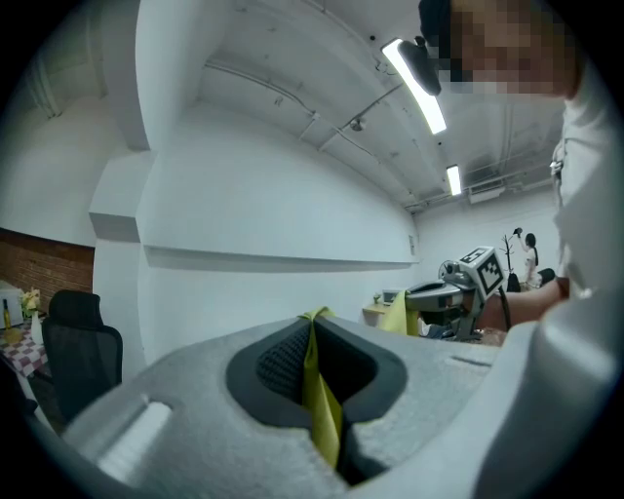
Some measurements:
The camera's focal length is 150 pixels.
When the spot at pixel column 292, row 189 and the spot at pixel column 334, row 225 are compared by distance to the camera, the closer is the spot at pixel column 292, row 189.
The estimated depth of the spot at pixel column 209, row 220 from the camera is 1.0 m.
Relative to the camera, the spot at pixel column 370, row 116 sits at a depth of 1.5 m.
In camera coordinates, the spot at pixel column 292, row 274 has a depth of 1.5 m.
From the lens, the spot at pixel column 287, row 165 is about 1.5 m away.
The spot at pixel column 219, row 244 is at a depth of 1.0 m.
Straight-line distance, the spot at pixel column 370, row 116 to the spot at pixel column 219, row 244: 2.4 m.
